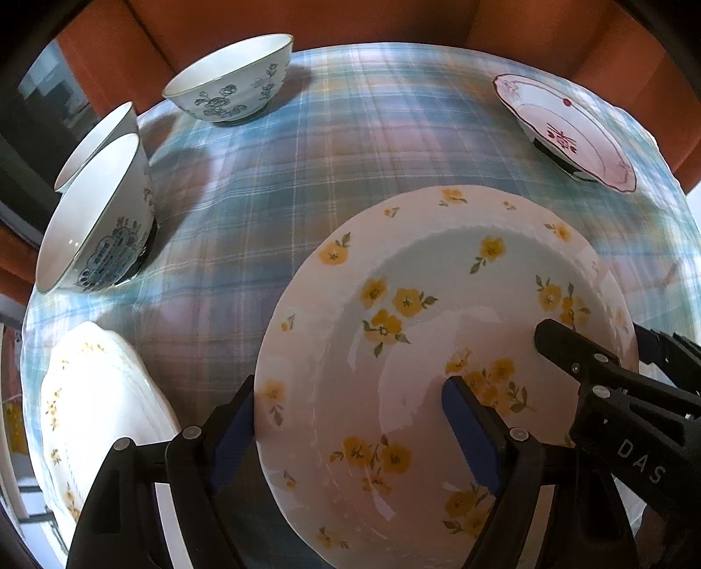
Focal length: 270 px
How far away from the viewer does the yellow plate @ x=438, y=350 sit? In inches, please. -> About 4.8 inches.
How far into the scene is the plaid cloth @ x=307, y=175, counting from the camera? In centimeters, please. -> About 16.9 centimeters.
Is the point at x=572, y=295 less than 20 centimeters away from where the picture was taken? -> Yep.
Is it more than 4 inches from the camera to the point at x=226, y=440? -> Nope.
